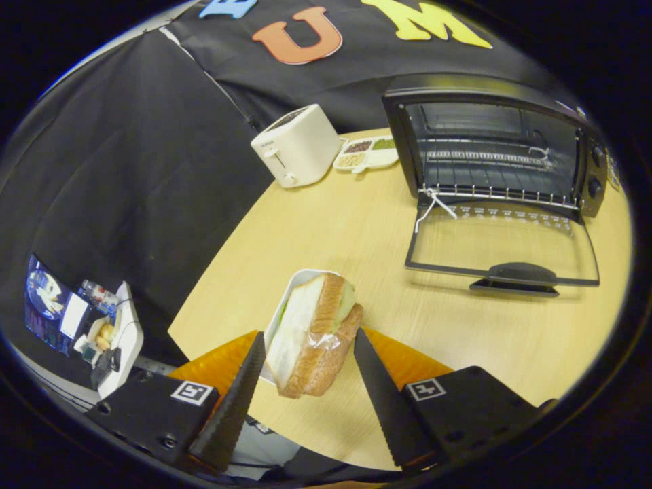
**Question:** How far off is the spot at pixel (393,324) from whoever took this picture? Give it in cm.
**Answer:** 22.0 centimeters.

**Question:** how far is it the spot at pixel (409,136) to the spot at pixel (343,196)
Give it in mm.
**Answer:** 203 millimeters.

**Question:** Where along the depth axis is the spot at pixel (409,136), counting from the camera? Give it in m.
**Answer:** 0.222 meters.

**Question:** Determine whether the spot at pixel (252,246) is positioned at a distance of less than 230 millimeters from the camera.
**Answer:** No.

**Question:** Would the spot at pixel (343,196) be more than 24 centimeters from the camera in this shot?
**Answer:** Yes.

